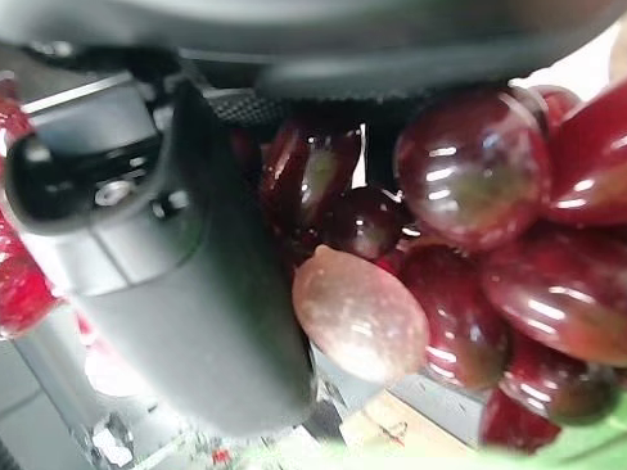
sensor-to-spot at pixel (175, 356) distance: 3.0 inches
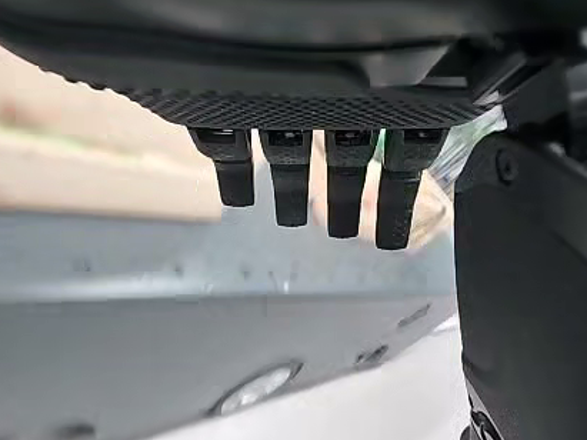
sensor-to-spot at pixel (536, 99) distance: 2.5 inches
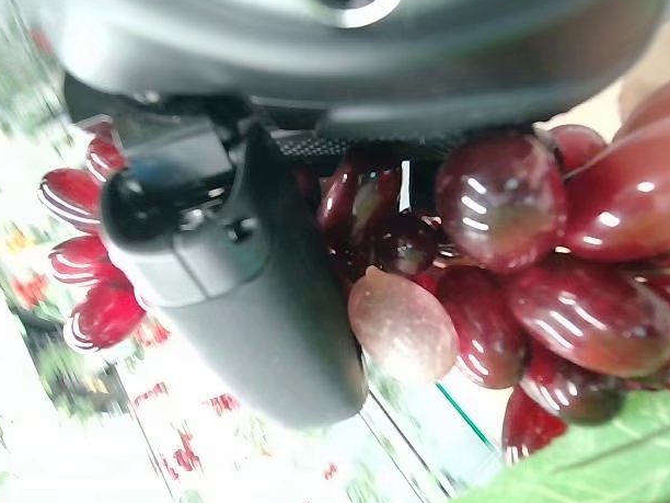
sensor-to-spot at pixel (644, 472) distance: 3.2 inches
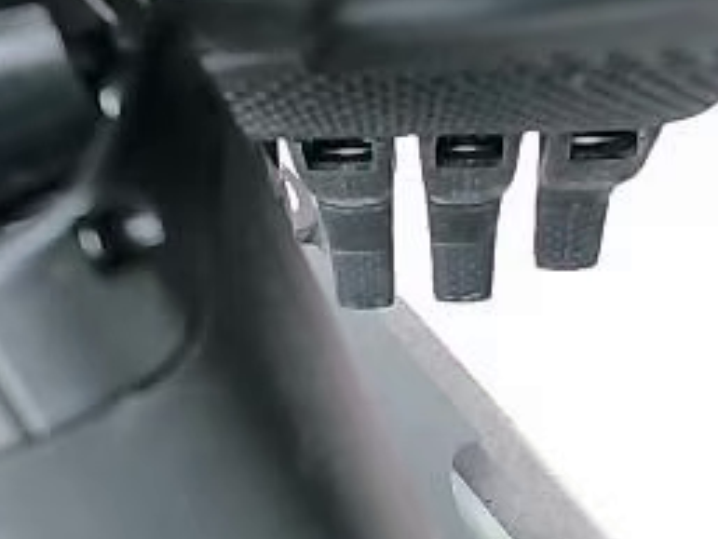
sensor-to-spot at pixel (322, 411) distance: 2.8 inches
